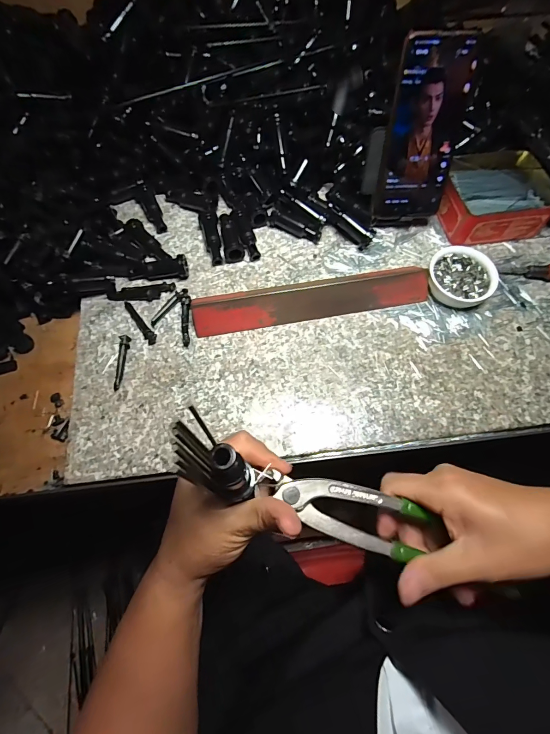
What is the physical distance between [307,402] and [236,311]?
0.397ft

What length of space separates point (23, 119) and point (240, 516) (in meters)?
0.525

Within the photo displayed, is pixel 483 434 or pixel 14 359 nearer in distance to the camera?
pixel 483 434

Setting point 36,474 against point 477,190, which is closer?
point 36,474

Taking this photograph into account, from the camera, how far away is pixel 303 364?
383 mm

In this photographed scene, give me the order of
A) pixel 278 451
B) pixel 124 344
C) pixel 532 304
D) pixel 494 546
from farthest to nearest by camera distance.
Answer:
1. pixel 532 304
2. pixel 124 344
3. pixel 278 451
4. pixel 494 546

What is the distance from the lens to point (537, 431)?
1.213 ft

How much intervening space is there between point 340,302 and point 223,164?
0.241m

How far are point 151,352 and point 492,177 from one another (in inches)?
19.07

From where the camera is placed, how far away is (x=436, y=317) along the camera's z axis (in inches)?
16.21

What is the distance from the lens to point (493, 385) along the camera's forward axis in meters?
0.379

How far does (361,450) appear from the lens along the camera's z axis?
35.0 centimetres

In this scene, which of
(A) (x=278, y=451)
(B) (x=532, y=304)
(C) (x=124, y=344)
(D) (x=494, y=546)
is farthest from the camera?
(B) (x=532, y=304)

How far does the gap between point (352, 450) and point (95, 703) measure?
10.55 inches

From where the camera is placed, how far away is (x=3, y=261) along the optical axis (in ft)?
1.248

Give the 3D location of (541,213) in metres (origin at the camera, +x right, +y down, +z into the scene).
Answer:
(0.314, -0.181, 0.433)

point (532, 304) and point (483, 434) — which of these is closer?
point (483, 434)

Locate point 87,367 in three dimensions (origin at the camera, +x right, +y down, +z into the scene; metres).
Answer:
(-0.192, 0.001, 0.376)

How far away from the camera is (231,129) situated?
18.06 inches

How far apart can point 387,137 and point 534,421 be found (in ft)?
1.089

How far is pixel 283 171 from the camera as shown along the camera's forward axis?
449 millimetres

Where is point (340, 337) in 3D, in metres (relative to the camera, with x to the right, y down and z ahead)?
(0.071, -0.032, 0.397)

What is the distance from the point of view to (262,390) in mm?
370
